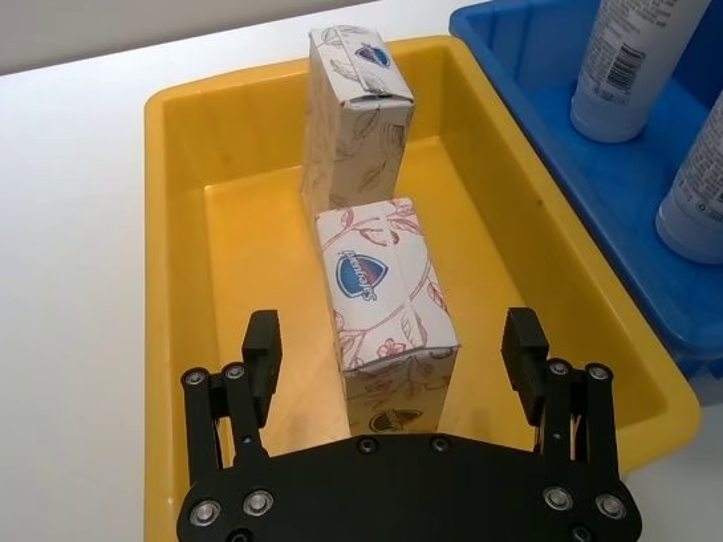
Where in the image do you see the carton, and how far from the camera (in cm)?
(356, 110), 20.8 cm

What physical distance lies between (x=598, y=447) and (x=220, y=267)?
21.8 centimetres

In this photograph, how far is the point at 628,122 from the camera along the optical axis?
1.032 feet

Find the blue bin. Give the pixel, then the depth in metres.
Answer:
[548,84], 0.361 metres

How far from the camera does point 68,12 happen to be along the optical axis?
0.379 m

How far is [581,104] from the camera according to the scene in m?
0.323

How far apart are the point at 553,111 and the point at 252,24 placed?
0.261 meters

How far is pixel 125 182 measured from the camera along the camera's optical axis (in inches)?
13.13

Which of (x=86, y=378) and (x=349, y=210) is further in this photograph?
(x=86, y=378)

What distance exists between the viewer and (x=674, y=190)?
0.266m

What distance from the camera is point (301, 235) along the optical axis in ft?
0.991

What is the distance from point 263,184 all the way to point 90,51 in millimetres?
208

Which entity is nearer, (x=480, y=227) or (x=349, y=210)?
(x=349, y=210)

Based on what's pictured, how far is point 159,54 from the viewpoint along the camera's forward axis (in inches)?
15.74

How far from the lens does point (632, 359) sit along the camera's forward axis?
7.24 inches

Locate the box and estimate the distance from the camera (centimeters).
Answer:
(378, 274), 16.0 centimeters

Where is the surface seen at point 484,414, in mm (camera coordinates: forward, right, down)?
(239, 57, 66)

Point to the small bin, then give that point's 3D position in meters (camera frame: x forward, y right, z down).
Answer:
(165, 202), at (0.238, -0.089, -0.031)

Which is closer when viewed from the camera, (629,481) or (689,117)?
(629,481)

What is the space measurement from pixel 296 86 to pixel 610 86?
18.2cm

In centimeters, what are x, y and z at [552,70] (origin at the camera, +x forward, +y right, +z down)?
(35.2, 13.2, -13.9)
